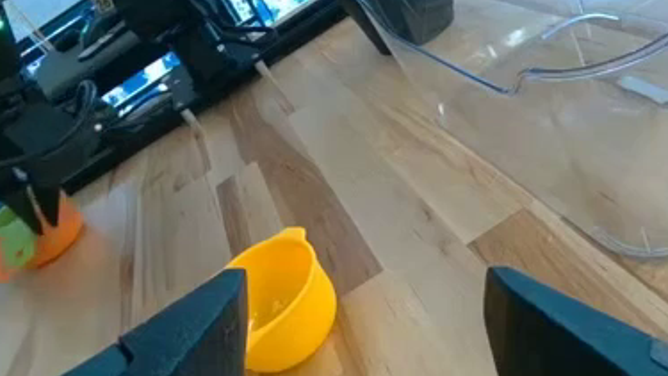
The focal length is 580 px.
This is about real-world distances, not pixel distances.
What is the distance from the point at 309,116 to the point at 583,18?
0.804ft

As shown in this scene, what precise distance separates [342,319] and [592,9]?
0.307 meters

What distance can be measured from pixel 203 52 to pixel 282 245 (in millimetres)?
439

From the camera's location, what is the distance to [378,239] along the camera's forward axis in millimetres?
353

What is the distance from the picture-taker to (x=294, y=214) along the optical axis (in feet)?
1.387

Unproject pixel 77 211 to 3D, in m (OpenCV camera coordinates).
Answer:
(-0.285, 0.026, 0.630)

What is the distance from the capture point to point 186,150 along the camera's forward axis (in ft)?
2.098

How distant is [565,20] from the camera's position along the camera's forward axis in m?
0.449

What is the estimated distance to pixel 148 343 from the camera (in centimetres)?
7.2

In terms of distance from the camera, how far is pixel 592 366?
73 millimetres

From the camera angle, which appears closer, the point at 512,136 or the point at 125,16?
the point at 512,136

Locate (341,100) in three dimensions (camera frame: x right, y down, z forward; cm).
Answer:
(0.6, -8.1, 54.2)

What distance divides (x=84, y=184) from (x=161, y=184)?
0.609ft

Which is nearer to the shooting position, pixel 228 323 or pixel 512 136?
pixel 228 323

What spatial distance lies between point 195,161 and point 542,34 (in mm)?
355

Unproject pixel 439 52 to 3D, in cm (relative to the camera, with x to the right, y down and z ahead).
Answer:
(9.3, -12.0, 51.6)

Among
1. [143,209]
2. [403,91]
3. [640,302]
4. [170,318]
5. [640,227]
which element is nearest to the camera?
[170,318]

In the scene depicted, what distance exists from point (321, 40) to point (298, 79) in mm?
93

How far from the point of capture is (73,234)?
0.596m

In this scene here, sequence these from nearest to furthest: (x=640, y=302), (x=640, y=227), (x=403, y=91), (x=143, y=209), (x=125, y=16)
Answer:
(x=640, y=302) → (x=640, y=227) → (x=403, y=91) → (x=143, y=209) → (x=125, y=16)

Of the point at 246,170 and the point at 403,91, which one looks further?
the point at 246,170

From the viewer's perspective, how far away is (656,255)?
0.252 meters

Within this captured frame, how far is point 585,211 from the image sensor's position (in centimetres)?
29.1
